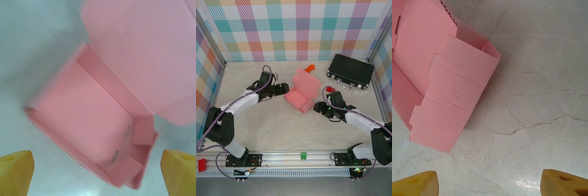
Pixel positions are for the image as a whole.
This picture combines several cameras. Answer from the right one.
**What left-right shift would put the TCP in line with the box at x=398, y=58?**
Left by 12cm

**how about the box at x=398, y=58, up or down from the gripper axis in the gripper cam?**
Up

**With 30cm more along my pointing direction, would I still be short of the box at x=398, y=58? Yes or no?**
No

